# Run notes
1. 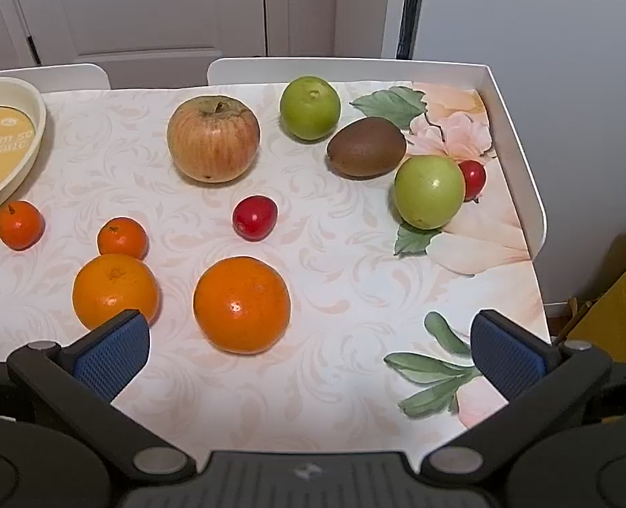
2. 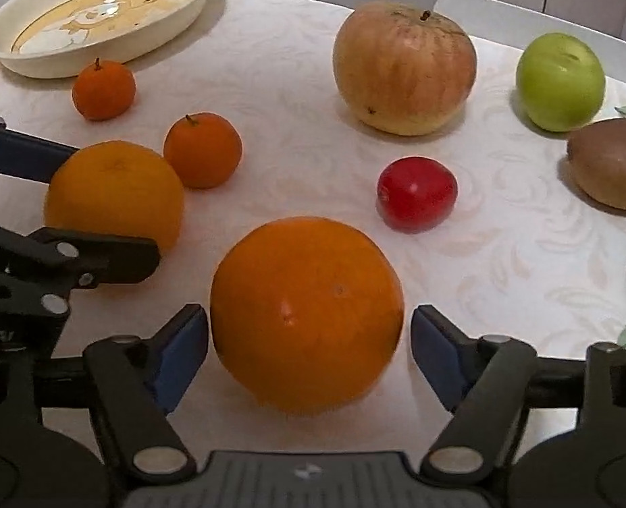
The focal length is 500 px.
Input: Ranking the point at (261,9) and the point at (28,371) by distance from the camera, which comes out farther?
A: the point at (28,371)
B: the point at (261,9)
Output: B
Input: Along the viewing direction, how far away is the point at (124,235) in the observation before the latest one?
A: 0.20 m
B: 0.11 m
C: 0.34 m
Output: C
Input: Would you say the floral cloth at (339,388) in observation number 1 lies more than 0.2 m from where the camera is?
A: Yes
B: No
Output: A
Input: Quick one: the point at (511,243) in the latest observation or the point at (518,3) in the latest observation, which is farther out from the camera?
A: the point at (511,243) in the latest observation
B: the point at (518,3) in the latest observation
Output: B
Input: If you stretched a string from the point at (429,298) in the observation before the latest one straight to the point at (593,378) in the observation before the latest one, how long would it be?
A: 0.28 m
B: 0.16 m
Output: A
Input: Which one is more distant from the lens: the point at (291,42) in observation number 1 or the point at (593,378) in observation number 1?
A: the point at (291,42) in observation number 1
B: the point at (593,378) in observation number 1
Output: A
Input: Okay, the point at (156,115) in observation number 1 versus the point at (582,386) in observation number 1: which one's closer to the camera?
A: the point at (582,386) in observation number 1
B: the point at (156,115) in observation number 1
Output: A
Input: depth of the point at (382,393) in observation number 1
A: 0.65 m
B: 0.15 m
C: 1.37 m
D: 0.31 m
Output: D
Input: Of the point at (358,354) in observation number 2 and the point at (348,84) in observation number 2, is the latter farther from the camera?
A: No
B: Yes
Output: B
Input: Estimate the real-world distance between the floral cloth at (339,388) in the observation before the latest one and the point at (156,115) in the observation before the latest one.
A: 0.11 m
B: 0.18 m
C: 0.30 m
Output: C
